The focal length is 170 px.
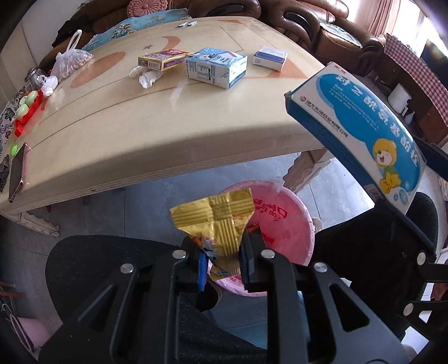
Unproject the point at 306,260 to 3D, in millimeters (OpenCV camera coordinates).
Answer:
(177, 173, 314)

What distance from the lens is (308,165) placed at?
1.423ft

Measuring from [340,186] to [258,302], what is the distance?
0.63 metres

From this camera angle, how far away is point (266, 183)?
0.39 metres

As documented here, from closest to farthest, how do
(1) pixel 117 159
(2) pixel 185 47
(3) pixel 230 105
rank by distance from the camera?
(1) pixel 117 159, (3) pixel 230 105, (2) pixel 185 47

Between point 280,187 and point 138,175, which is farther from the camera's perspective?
point 280,187

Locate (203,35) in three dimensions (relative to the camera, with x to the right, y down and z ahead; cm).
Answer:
(-6.2, -44.3, 38.6)

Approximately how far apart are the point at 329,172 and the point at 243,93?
0.68 metres

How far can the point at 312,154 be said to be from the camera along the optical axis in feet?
1.33

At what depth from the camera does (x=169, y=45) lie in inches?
14.00

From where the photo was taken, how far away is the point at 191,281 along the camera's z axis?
6.6 cm

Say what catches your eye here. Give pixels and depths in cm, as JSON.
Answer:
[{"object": "milk carton", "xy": [217, 67], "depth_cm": 21.7}, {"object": "crinkled gold wrapper", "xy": [217, 221], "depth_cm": 8.2}, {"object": "pink-lined bin", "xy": [283, 224], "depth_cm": 46.1}, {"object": "patterned box", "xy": [163, 59], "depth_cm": 21.7}, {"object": "small blue-and-white box", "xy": [270, 57], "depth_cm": 27.3}]

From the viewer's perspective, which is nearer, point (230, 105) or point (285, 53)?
point (230, 105)

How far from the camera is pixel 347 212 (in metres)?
0.64

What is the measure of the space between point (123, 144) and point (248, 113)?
0.18m

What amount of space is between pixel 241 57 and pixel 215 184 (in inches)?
20.23

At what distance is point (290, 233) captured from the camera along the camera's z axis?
432 mm

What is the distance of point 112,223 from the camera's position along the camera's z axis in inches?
23.99
